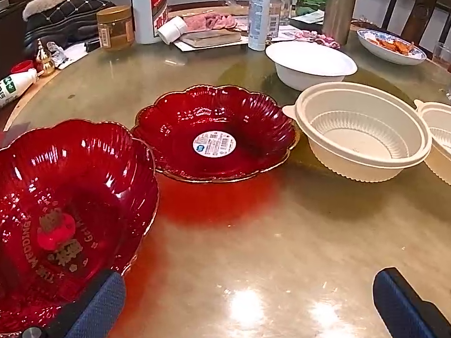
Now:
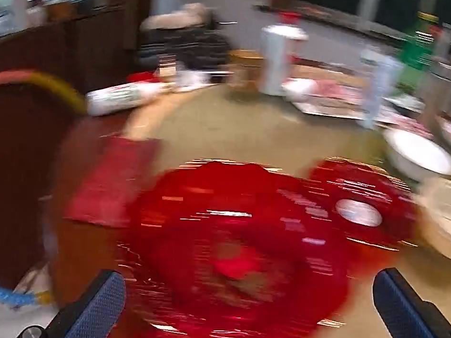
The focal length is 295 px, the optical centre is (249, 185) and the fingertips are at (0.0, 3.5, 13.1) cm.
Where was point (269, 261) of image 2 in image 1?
[83, 221]
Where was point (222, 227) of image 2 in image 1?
[40, 199]
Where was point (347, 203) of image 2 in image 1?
[202, 136]
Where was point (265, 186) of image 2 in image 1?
[77, 142]
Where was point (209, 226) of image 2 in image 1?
[30, 202]
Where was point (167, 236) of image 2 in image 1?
out of view
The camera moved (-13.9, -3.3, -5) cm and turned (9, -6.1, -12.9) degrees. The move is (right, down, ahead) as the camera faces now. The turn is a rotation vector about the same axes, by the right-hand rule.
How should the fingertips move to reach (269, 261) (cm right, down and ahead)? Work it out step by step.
Match in image 1: (83, 221)
Lens distortion: too large to triangulate
Depth: about 27.2 cm
Right of the camera: about 1.9 cm
Down from the camera: about 7.2 cm
From the fingertips = (right, down, depth) - fingertips = (1.9, 7.2, 27.2) - (0.0, 3.5, 13.1) = (1.9, 3.7, 14.1) cm
Between the fingers? no
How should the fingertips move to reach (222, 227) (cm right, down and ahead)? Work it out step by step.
Match in image 1: (40, 199)
Lens distortion: too large to triangulate
Depth: about 28.8 cm
Right of the camera = (x - centre x) * depth / focal length = (222 - 249) * 28.8 / 295 = -2.6 cm
Down from the camera = (y - centre y) * depth / focal length = (227 - 185) * 28.8 / 295 = 4.1 cm
From the fingertips = (right, down, depth) - fingertips = (-2.6, 4.1, 28.8) - (0.0, 3.5, 13.1) = (-2.6, 0.6, 15.7) cm
Between the fingers? no
